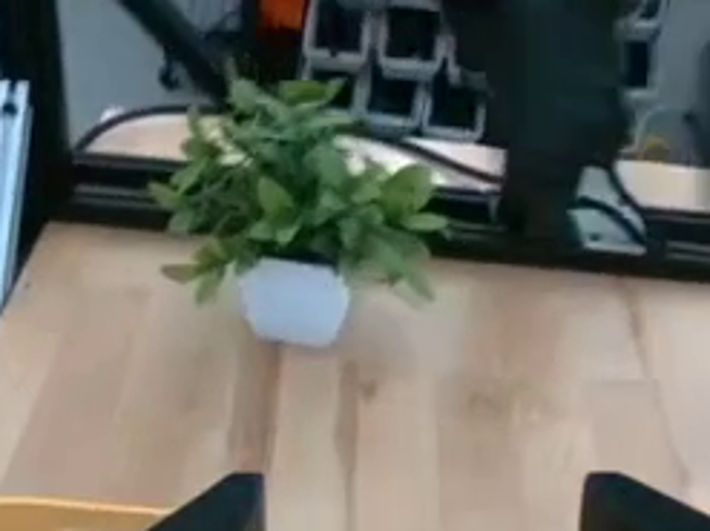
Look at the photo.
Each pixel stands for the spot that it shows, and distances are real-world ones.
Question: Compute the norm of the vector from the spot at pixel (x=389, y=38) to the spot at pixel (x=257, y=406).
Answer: Approx. 178.7 cm.

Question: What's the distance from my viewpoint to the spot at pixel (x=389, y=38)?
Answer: Approx. 221.5 cm.

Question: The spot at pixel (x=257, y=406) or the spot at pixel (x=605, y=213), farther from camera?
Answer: The spot at pixel (x=605, y=213).

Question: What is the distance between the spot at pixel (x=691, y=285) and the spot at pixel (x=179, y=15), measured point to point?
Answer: Approx. 40.6 cm.

